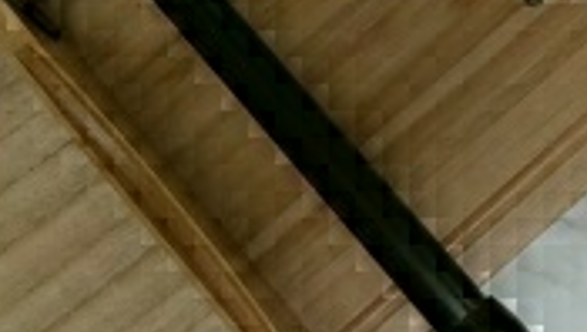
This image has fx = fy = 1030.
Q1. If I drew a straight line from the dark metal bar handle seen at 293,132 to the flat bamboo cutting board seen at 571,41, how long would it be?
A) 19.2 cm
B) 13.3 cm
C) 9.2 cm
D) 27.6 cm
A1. B

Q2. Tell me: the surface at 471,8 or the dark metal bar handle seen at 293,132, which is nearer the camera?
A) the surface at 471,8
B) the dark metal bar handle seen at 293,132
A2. B

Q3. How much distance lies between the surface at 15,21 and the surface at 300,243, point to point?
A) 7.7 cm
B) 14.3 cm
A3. B

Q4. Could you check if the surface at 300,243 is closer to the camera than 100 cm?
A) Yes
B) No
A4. A

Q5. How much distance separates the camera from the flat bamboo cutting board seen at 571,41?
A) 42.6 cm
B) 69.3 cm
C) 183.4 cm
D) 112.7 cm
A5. A

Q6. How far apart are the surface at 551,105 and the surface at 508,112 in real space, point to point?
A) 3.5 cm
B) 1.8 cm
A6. B

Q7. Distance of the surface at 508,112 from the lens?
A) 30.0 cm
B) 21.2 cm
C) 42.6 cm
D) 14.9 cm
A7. C

